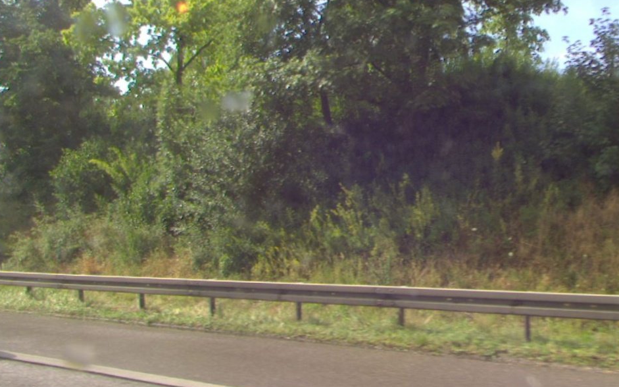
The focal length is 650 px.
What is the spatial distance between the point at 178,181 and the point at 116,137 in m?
5.83

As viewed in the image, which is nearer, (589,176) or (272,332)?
(272,332)

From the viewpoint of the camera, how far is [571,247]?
40.1 ft

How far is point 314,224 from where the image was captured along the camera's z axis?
15472 mm

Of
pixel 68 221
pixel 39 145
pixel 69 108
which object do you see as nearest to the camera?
pixel 68 221

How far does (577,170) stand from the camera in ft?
45.3

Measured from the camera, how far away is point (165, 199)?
19949 mm

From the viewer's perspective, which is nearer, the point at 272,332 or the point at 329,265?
the point at 272,332

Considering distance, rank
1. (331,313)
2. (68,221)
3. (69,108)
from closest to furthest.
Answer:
(331,313)
(68,221)
(69,108)

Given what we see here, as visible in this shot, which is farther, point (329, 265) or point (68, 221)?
point (68, 221)

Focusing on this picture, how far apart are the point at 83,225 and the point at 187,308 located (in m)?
9.67

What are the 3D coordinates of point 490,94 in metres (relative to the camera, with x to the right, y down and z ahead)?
(4.71, -2.48, 16.49)

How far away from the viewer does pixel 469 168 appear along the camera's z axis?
15274 mm

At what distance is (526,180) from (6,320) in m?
10.9

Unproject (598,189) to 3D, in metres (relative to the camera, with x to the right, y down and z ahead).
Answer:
(6.21, -0.10, 13.27)

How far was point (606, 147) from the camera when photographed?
13.2m

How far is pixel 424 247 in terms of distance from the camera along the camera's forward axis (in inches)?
546

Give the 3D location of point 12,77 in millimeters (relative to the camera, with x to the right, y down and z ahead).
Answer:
(-10440, -3930, 24879)

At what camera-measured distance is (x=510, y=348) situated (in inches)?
314

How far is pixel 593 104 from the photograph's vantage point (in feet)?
42.8

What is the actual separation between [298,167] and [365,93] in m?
2.86

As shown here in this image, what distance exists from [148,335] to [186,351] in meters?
1.86

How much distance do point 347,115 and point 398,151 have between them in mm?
2540
